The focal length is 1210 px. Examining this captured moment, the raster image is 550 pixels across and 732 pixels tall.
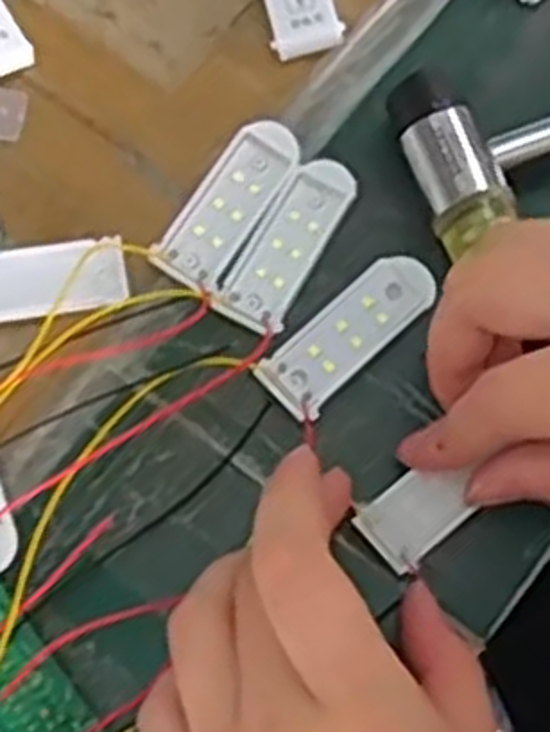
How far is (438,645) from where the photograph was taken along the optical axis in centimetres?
30.7

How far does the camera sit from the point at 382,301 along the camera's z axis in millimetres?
343

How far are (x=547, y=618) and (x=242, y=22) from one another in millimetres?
258

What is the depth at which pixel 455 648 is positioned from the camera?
12.10 inches

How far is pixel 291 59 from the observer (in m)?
0.38

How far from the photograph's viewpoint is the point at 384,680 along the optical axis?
25.9 cm

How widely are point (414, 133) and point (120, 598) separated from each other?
0.16 meters

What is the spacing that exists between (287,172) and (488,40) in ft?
0.26

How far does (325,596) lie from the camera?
0.868ft

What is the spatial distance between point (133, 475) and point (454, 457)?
0.09m

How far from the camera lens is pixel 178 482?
342 millimetres

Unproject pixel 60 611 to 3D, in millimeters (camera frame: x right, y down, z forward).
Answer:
(-60, 68, 333)

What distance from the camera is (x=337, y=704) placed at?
0.843ft

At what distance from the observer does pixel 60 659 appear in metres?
0.33

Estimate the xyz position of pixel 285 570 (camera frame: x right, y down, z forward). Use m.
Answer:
(0.002, 0.045, 0.265)

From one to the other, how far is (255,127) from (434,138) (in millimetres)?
55

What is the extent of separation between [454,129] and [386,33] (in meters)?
0.05

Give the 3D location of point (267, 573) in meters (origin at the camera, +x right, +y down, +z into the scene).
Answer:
(-0.002, 0.046, 0.265)
